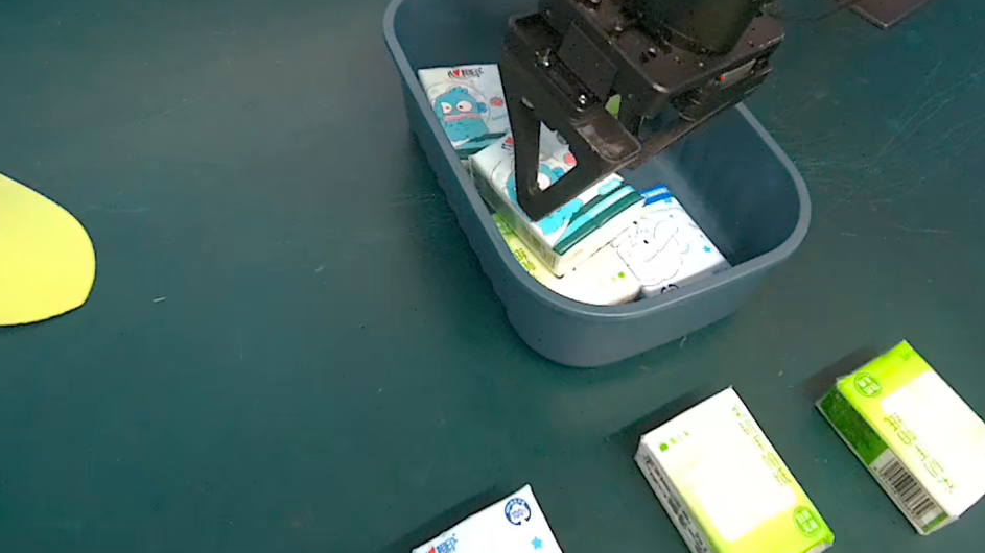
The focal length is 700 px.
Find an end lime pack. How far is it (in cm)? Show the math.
Pixel: (927, 447)
Opposite edges: (870, 472), (959, 397)
Apparent size = sqrt((959 - 870)^2 + (472 - 397)^2) = 116 px
Actual size: about 5.4 cm
Depth = focal length * actual size / apparent size = 700 * 5.4 / 116 = 32.6 cm
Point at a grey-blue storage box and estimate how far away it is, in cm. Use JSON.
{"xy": [731, 177], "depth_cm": 38.9}
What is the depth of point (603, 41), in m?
0.249
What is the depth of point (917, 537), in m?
0.315
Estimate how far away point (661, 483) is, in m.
0.300
